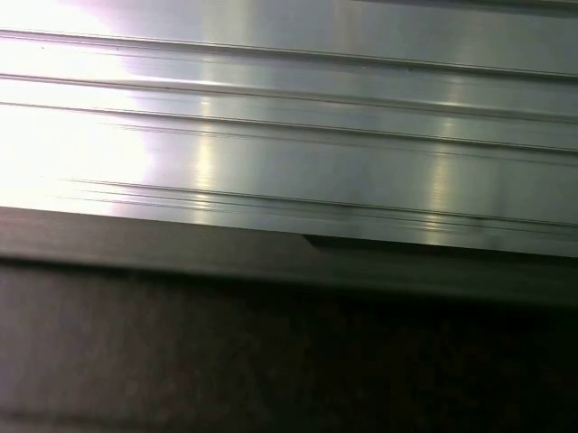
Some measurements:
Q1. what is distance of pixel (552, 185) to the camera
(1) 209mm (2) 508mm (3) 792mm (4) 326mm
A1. 1

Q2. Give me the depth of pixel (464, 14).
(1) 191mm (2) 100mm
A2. 1

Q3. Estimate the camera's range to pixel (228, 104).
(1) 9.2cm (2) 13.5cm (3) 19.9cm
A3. 3

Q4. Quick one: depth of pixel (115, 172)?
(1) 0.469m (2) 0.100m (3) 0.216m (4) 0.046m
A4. 3

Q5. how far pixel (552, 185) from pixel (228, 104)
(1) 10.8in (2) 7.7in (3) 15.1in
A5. 2

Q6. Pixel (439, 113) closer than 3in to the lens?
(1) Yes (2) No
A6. 2

